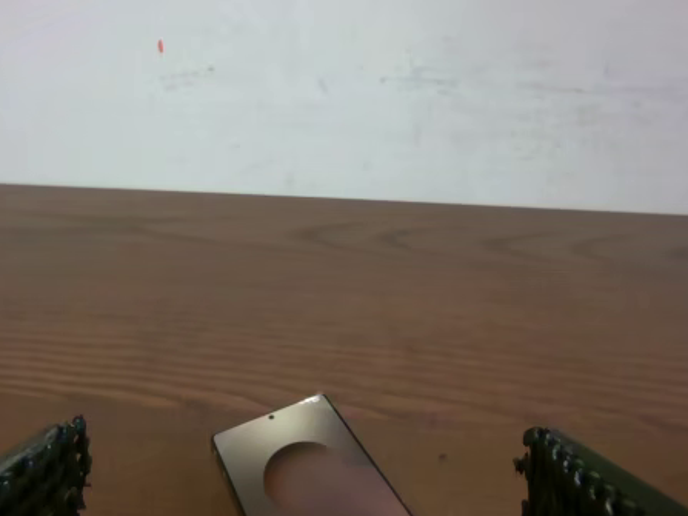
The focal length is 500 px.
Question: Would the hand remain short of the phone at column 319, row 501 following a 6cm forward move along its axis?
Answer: yes

